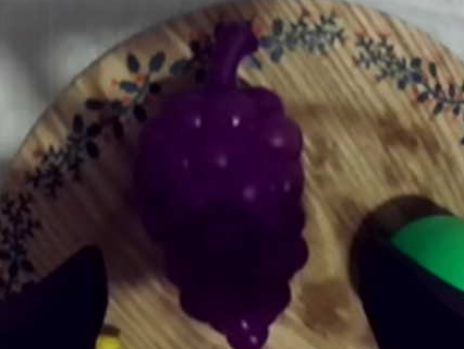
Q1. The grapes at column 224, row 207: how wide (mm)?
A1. 62 mm

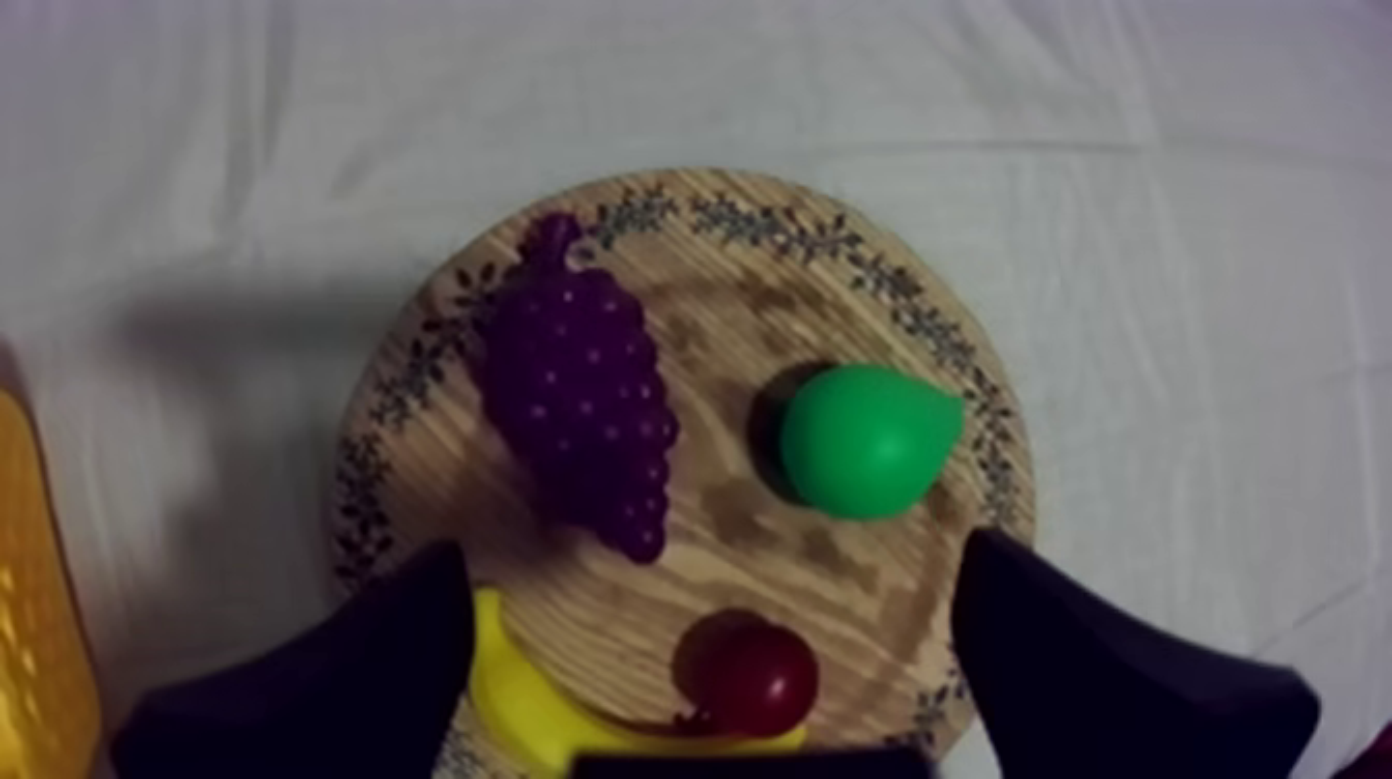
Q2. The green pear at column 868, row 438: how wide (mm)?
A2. 70 mm

